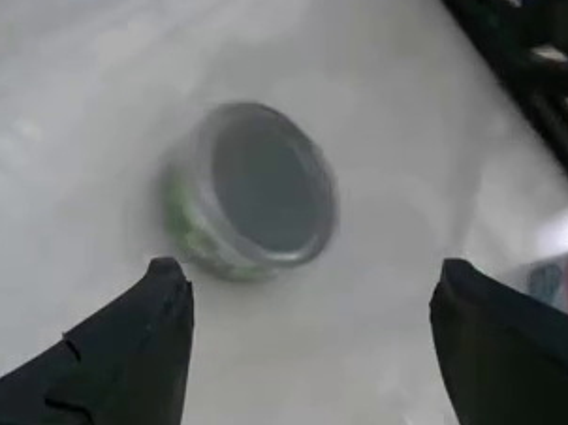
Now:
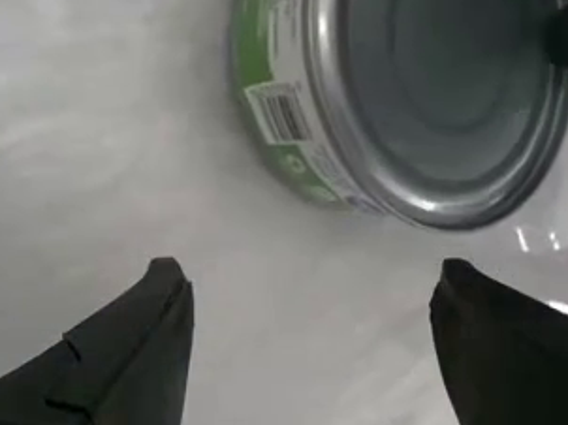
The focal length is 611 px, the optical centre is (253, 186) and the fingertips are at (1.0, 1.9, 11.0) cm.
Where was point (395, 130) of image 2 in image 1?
[262, 231]
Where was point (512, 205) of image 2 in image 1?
[330, 244]
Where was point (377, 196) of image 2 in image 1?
[262, 262]
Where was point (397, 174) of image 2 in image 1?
[271, 250]
